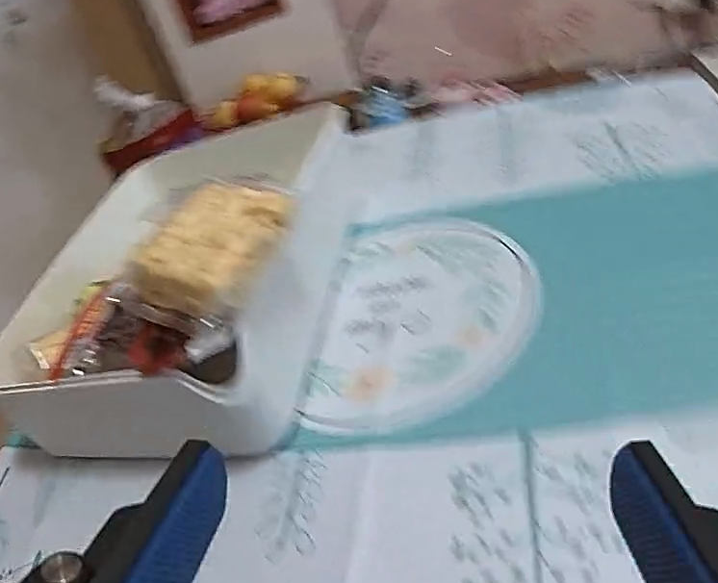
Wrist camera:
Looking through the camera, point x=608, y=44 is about 50 inches away.
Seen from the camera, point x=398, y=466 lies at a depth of 12 inches.
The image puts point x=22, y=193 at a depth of 82 inches.
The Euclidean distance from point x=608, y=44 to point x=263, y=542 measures 55 inches.
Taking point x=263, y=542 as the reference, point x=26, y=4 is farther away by 69 inches.
